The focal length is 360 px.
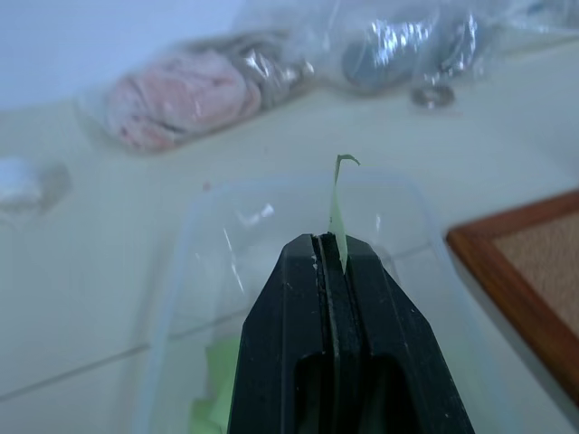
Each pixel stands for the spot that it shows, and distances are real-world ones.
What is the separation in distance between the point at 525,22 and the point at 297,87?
0.292 metres

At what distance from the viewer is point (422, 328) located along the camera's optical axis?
6.2cm

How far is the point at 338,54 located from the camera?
0.387 meters

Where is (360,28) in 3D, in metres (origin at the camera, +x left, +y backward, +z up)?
(-0.079, -0.391, 0.216)

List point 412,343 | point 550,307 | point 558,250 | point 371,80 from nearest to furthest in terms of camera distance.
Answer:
point 412,343 → point 550,307 → point 558,250 → point 371,80

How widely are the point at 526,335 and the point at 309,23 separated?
1.217 ft

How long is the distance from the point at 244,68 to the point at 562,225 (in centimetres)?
34.3

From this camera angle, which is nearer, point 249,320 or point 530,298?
point 249,320

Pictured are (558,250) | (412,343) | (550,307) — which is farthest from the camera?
(558,250)

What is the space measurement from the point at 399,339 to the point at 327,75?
38.5 centimetres

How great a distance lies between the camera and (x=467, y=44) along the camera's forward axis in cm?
41.3

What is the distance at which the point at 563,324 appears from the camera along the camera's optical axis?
0.660 ft

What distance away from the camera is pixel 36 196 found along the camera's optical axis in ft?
1.162

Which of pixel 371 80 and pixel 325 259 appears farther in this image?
pixel 371 80

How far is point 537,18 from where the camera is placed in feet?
1.382

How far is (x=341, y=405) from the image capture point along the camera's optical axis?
6.0 cm

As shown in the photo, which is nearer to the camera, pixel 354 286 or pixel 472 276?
pixel 354 286

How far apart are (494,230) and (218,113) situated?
28.2cm

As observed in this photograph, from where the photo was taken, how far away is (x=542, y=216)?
0.262 meters

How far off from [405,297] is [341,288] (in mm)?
12

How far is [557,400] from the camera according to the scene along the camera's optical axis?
178 mm

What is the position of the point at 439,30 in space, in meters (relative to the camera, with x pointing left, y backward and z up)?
(-0.169, -0.396, 0.217)

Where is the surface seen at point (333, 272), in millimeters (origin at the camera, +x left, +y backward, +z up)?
(-9, -73, -11)
